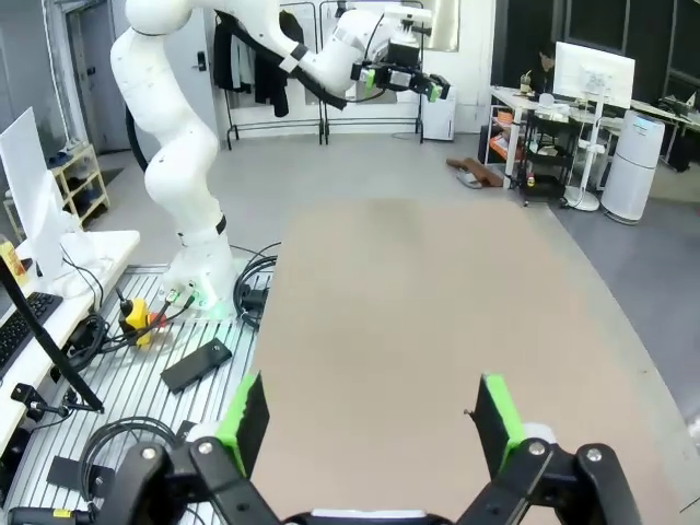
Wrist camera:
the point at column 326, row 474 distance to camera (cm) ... 43
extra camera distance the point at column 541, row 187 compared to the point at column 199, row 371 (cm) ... 206
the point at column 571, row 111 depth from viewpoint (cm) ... 249
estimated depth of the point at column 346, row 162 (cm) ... 344
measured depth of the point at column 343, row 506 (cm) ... 40
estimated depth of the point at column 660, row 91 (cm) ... 326
